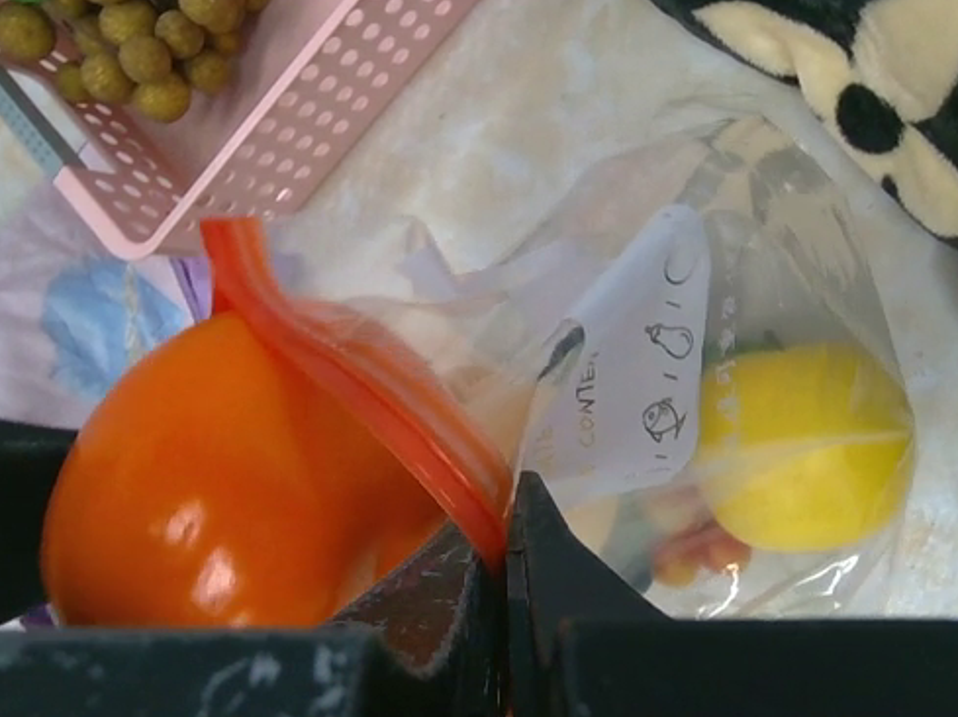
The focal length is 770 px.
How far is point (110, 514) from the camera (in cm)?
12.9
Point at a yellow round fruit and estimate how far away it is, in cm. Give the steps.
Pixel: (22, 32)
Edges: (2, 51), (41, 12)
Span in the image = sqrt((41 - 2)**2 + (51 - 12)**2) = 55 px
Real span ~ 2.6 cm
Distance from the camera = focal length * real span / span in the image = 770 * 2.6 / 55 = 36.4 cm
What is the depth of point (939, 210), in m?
0.283
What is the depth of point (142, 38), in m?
0.351
